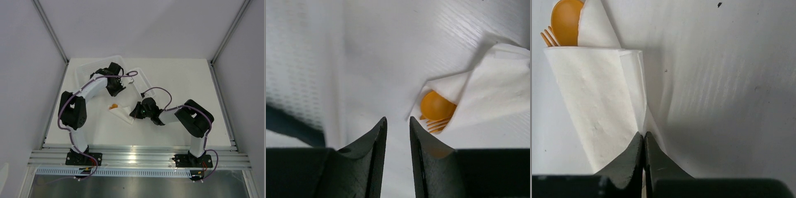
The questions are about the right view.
the orange spoon bowl located at (566, 19) vs the spot at (649, 47) nearer: The spot at (649, 47)
estimated depth of the paper napkin located at (598, 102): 17.5 centimeters
line length the orange spoon bowl located at (566, 19) to the paper napkin located at (598, 102): 7.7 centimeters
the spot at (677, 38) camera range: 13.7 centimeters
distance camera to the spot at (764, 82): 10.8 centimeters
the spot at (787, 170) depth value: 10.4 centimeters
the spot at (613, 31) range from camera: 16.7 centimeters
sensor-to-spot at (778, 105) distance: 10.5 centimeters
